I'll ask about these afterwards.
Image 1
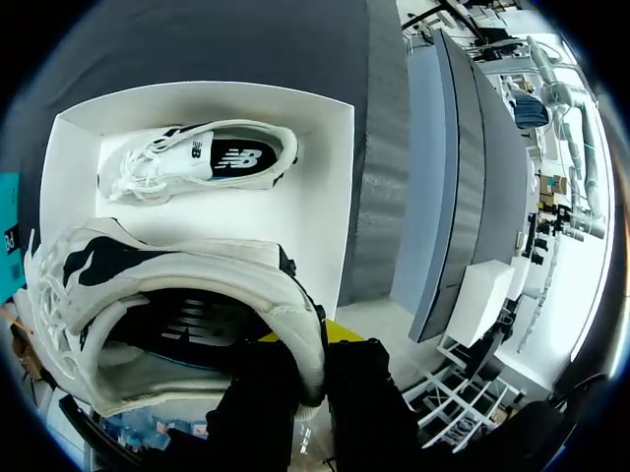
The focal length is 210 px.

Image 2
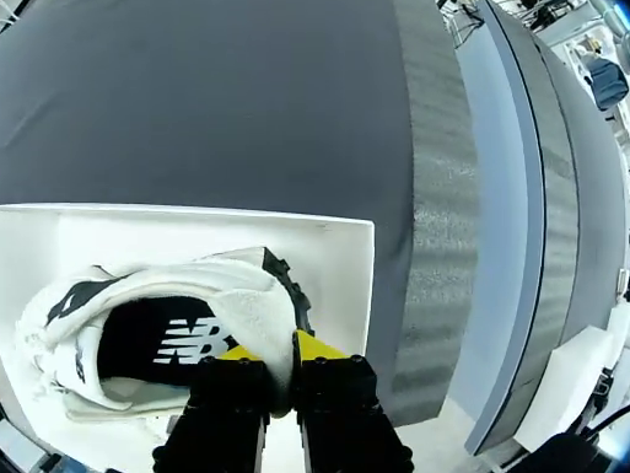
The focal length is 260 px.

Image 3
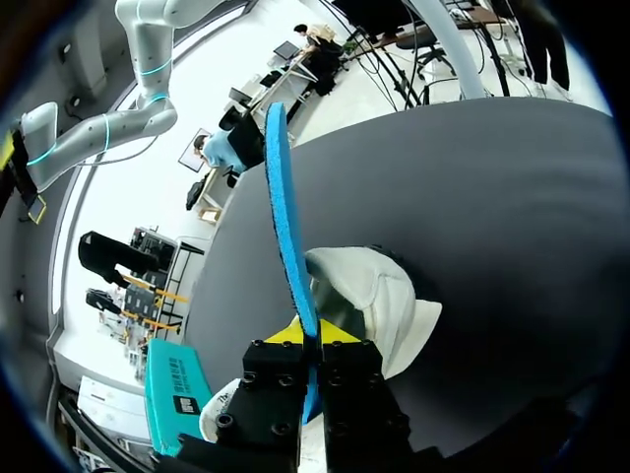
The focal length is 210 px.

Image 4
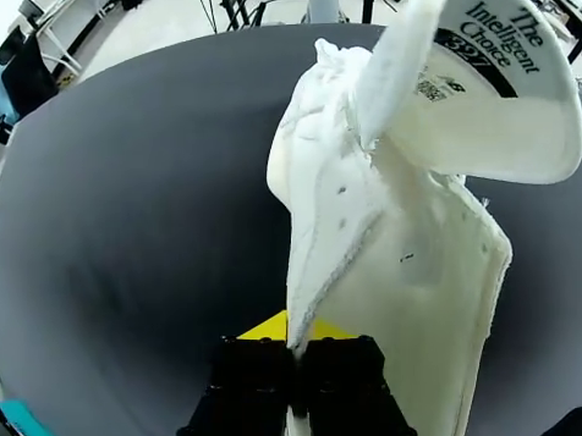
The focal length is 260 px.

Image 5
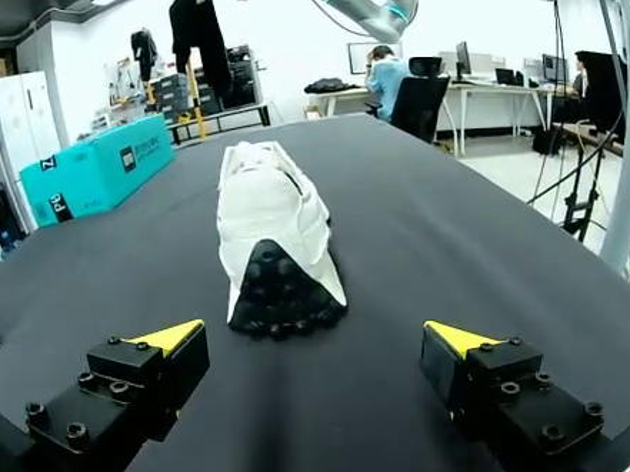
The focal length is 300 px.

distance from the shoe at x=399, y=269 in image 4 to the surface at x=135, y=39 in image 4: 265.0 cm.
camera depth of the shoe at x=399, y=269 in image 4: 15.3 cm.
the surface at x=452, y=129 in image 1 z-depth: 48.5 cm.
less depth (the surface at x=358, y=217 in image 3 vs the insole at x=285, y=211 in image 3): The insole at x=285, y=211 in image 3.
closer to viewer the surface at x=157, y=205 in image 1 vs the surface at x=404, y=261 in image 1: The surface at x=157, y=205 in image 1.
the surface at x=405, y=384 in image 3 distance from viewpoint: 14.2 cm.
